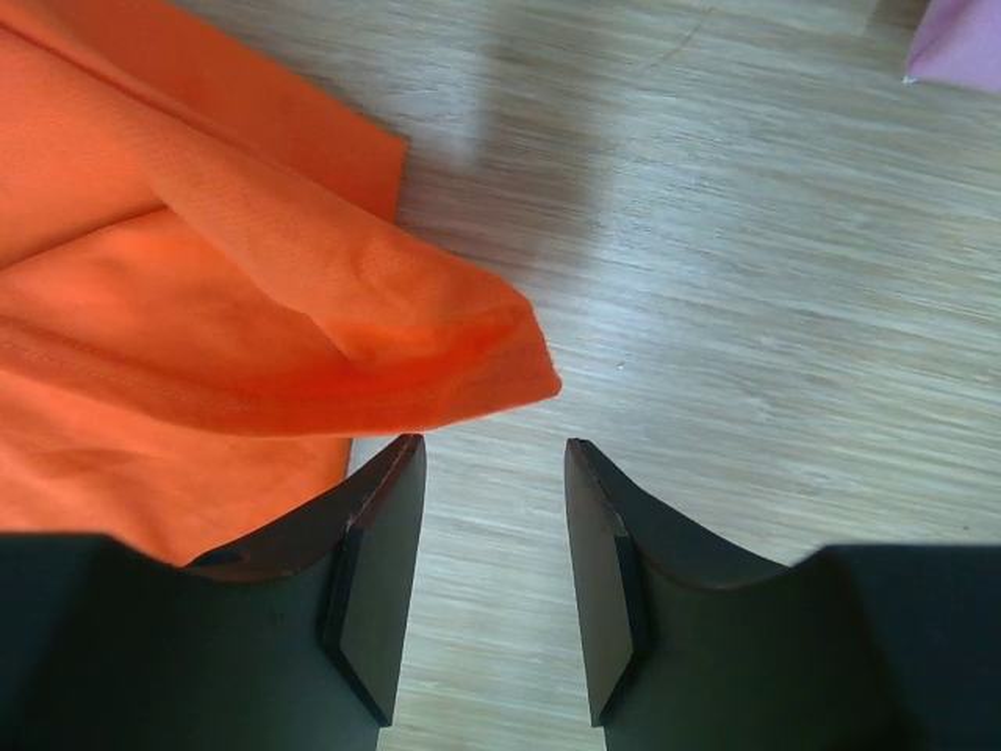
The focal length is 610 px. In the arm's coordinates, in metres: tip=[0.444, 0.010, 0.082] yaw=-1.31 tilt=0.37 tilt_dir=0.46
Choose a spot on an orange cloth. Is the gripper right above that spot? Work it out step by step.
Orange cloth: pixel (221, 312)
Where the gripper would land: (500, 390)
Gap right in the image ≈ -0.096 m
Gap up in the image ≈ 0.007 m
Image right, in the arm's axes = (cos(yaw), sin(yaw)) = (cos(-1.31), sin(-1.31)) = (0.258, -0.966)
Image up, in the arm's axes = (-sin(yaw), cos(yaw)) = (0.966, 0.258)
Move = gap right × image right + gap up × image up = -0.096 × (0.258, -0.966) + 0.007 × (0.966, 0.258) = (-0.018, 0.095) m
Target = tip + move = (0.444, 0.010) + (-0.018, 0.095) = (0.426, 0.105) m
Length of the move = √((-0.018)² + 0.095²) = 0.097 m
Lined up (within 0.02 m)? 0.097 ≥ 0.02, so no
